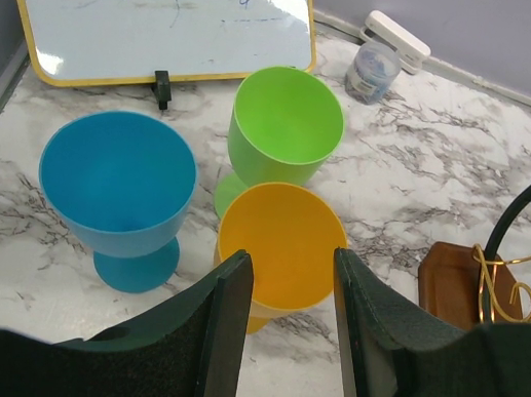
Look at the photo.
To pick up the small jar, how wide is it across (cm)? Digits only. -> 5.4
I'm curious how long the small jar is. I need it in cm. Digits only. -> 7.6
How far is the small jar from where the picture was taken (cm)? Digits only. -> 50.0
